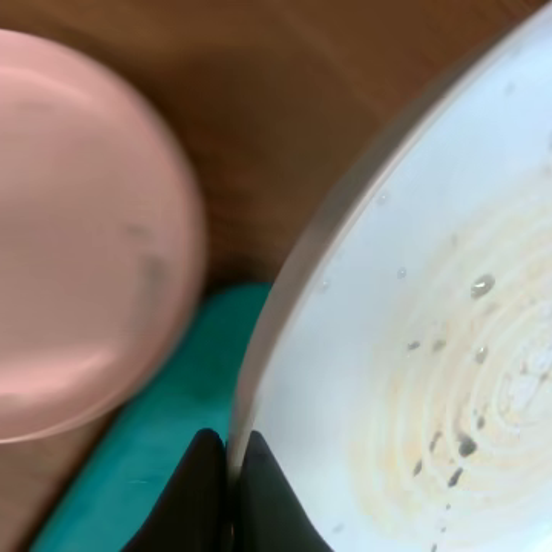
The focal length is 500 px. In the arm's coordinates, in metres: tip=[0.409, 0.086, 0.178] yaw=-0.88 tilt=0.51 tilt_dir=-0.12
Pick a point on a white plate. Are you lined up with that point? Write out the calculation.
White plate: pixel (479, 382)
Spot straight below the gripper: (97, 305)
Error right in the picture ≈ 0.065 m
Error up in the picture ≈ 0.006 m, ignoring height (the point only appears below the landing spot because of the viewpoint)
Picture right, in the arm's axes = (cos(yaw), sin(yaw)) = (cos(-0.88), sin(-0.88)) = (0.637, -0.771)
Picture up, in the arm's axes = (-sin(yaw), cos(yaw)) = (0.771, 0.637)
Move = error right × picture right + error up × picture up = 0.065 × (0.637, -0.771) + 0.006 × (0.771, 0.637) = (0.046, -0.046) m
New position = tip + move = (0.409, 0.086) + (0.046, -0.046) = (0.455, 0.040) m
Length of the move = √(0.046² + (-0.046)²) = 0.065 m
Lined up (within 0.02 m)? 0.065 ≥ 0.02, so no
